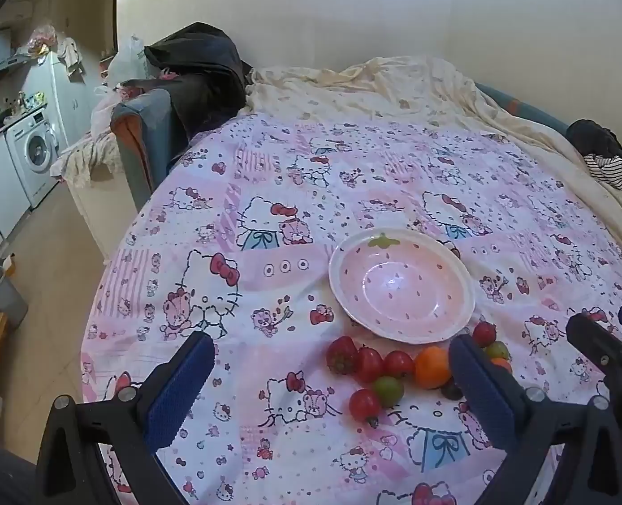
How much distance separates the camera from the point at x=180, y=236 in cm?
35.4
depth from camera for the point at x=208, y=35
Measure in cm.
92.1
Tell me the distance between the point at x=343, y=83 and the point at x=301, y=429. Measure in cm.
147.1
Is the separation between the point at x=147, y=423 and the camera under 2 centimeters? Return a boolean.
false
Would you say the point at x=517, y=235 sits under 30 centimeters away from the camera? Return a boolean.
false
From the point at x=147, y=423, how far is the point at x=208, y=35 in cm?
143.7
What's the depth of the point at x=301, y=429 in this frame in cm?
21.1
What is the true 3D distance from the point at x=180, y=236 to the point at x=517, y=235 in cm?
55.8
